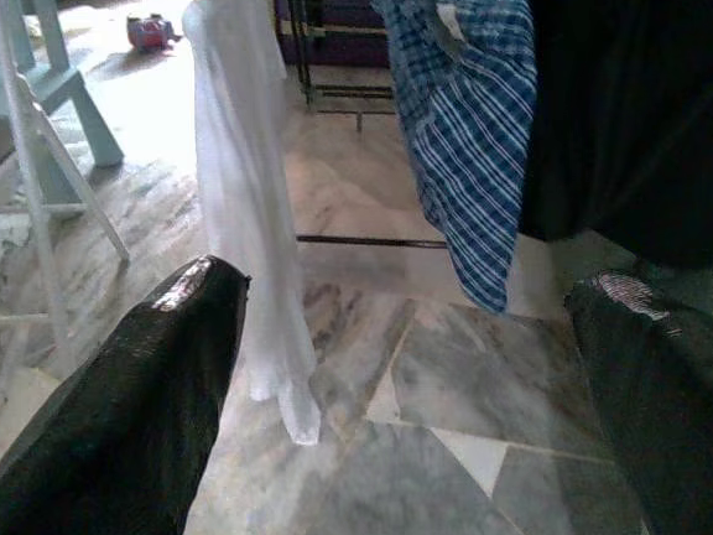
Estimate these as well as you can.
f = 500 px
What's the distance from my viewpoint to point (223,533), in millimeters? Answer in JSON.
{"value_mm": 770}
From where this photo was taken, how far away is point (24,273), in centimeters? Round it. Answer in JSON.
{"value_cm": 116}
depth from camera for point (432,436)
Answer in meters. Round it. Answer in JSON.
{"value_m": 0.89}
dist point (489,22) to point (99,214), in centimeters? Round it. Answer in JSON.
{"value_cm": 91}
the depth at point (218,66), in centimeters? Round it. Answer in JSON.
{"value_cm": 40}
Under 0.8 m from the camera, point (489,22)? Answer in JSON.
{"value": true}
